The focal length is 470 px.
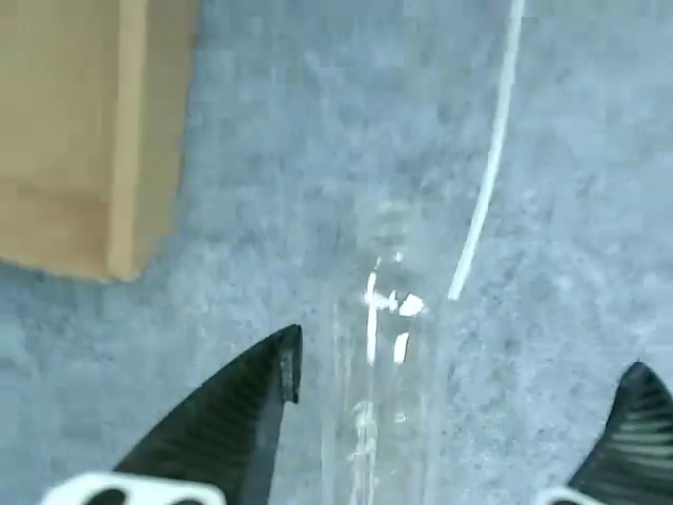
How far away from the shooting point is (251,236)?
16.1cm

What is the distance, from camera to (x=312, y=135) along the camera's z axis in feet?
0.486

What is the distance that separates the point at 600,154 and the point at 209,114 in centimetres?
12.2

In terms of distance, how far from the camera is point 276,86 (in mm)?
143

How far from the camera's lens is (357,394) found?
0.605ft

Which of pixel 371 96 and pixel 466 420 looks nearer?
pixel 371 96

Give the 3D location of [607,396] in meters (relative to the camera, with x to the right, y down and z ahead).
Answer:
(0.099, 0.055, 0.182)

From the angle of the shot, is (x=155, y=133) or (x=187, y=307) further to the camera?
(x=187, y=307)

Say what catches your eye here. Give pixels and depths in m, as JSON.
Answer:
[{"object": "carpet", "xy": [590, 210], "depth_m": 0.156}, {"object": "white tube", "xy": [489, 178], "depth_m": 0.153}, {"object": "box", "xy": [84, 137], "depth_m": 0.148}]

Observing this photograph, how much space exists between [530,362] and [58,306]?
17.4 centimetres

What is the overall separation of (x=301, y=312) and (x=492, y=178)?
8.0cm

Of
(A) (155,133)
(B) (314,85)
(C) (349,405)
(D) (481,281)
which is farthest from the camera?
(C) (349,405)

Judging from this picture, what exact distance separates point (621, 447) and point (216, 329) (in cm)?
13.1

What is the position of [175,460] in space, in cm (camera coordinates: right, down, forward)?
(-2.9, 3.5, 8.0)

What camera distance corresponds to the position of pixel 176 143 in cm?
14.2

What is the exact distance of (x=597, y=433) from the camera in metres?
0.189

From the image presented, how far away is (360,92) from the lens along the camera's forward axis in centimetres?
14.3

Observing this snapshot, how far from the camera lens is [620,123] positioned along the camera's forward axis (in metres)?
0.145
